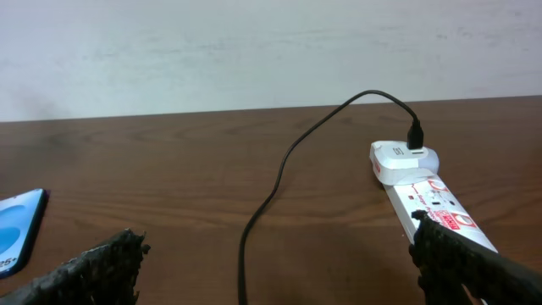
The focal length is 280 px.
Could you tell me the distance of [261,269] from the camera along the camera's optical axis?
10.81 inches

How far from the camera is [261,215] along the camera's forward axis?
33.8cm

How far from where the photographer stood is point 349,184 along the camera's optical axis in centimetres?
37.4

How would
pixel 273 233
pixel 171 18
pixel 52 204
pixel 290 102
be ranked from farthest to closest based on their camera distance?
pixel 290 102, pixel 171 18, pixel 52 204, pixel 273 233

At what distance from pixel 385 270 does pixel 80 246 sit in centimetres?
33.8

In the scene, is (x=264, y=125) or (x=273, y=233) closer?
(x=273, y=233)

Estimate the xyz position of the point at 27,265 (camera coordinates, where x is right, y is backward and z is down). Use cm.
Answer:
(-26.8, -30.4, 12.7)

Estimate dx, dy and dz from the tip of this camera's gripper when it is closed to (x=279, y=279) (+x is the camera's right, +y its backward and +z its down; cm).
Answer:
(1.0, -16.9, 8.8)

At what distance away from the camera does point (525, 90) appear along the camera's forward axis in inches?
22.32

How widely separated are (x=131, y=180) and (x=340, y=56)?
1.474ft

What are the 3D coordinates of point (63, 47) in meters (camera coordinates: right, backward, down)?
(-0.432, -0.572, -0.219)

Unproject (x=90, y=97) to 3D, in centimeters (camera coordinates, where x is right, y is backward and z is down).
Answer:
(-41.1, -62.9, -12.3)

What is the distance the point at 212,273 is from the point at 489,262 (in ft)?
0.839

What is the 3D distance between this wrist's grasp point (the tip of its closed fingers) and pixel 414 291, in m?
0.215

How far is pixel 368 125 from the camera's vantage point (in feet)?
1.664

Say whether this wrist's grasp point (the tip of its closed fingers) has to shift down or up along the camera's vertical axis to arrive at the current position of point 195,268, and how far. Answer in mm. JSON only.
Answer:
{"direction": "down", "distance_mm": 86}

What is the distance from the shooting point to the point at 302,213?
1.099ft

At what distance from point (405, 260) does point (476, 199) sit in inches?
5.61

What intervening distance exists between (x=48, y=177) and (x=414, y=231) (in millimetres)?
550

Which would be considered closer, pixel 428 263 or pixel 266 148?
pixel 428 263

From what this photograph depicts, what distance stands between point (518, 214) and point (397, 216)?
132 mm

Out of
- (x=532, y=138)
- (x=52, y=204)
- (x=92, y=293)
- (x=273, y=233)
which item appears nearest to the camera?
(x=92, y=293)

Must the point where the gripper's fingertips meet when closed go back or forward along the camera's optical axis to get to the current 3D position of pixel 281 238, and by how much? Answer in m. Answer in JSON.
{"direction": "forward", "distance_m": 0.211}

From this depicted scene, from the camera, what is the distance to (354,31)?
1.735 feet

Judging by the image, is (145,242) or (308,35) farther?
(308,35)

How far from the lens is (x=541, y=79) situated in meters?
0.553

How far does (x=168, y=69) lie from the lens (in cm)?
58.5
